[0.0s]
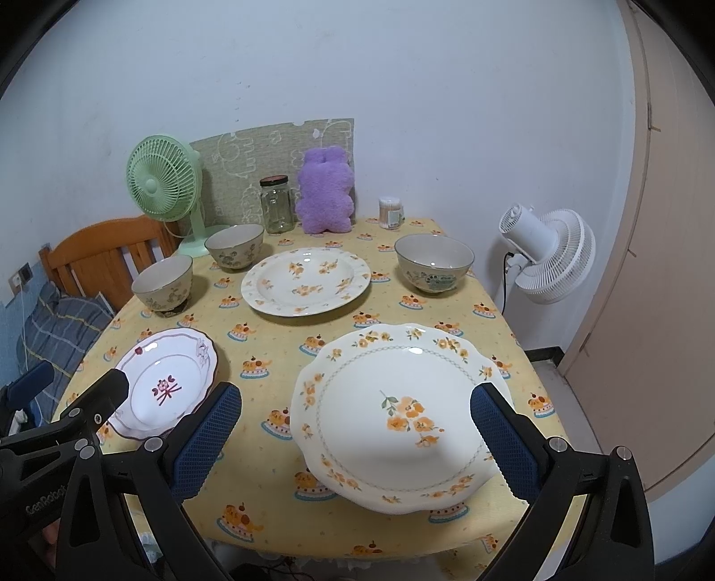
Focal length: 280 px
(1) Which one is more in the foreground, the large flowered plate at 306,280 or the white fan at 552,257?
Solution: The large flowered plate.
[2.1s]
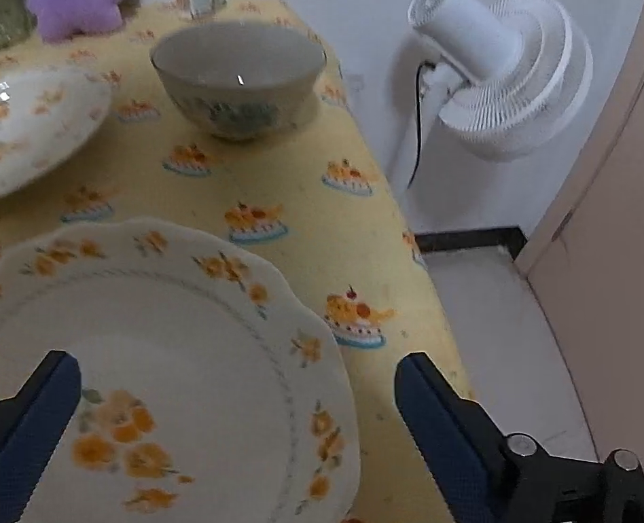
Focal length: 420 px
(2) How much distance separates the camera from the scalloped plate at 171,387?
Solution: Roughly 18.1 cm.
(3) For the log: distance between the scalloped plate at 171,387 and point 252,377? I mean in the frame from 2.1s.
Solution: Roughly 3.9 cm.
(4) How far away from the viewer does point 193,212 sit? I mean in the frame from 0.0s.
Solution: Roughly 58.2 cm.
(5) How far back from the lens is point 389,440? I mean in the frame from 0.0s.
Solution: Roughly 23.6 cm.
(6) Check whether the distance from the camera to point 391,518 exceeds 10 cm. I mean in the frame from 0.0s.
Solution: Yes.
